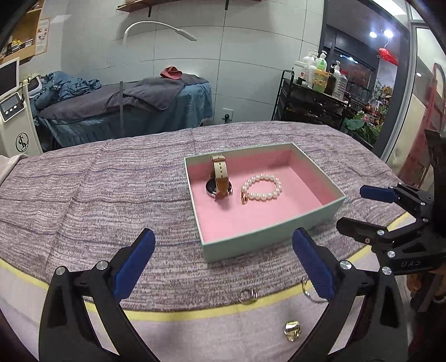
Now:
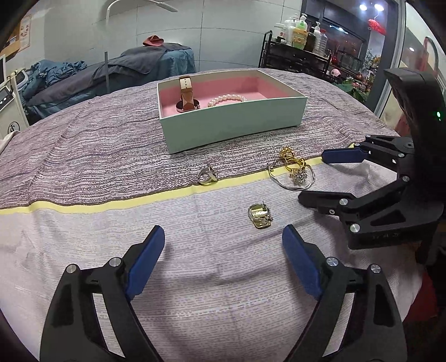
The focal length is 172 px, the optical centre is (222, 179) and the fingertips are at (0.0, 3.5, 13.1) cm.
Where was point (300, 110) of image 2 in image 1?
[337, 208]
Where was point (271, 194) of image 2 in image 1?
[303, 309]
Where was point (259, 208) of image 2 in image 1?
[292, 322]
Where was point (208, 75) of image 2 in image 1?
[242, 150]
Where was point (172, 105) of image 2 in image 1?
[201, 183]
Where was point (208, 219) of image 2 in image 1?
[250, 336]
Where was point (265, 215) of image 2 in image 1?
[296, 328]
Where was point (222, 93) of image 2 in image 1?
[255, 170]
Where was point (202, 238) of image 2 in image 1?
[244, 351]
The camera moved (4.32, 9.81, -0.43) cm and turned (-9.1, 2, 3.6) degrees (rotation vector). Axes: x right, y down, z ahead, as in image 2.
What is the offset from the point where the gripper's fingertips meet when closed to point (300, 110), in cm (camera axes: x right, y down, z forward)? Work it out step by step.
Match in image 1: (337, 208)
Lens distortion: too large to triangulate
Depth by eye ~ 21.4 cm
Right of the camera ~ 11.3 cm
Down from the camera ~ -10.0 cm
From the fingertips = (right, down, depth) - fingertips = (11.3, -10.0, 21.4) - (0.0, 3.5, 13.1) = (11.3, -13.5, 8.3) cm
Between the fingers? no
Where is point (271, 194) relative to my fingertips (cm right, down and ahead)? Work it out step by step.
Match in image 1: (303, 309)
Lens distortion: too large to triangulate
Depth by eye ~ 15.7 cm
Right of the camera = (x - centre x) * depth / focal length = (271 - 222) * 15.7 / 172 = 4.5 cm
Down from the camera = (y - centre y) * depth / focal length = (194 - 179) * 15.7 / 172 = 1.4 cm
From the fingertips = (right, down, depth) - fingertips = (4.5, 1.4, 15.7) - (0.0, 3.5, 13.1) = (4.5, -2.1, 2.6) cm
Between the fingers? no
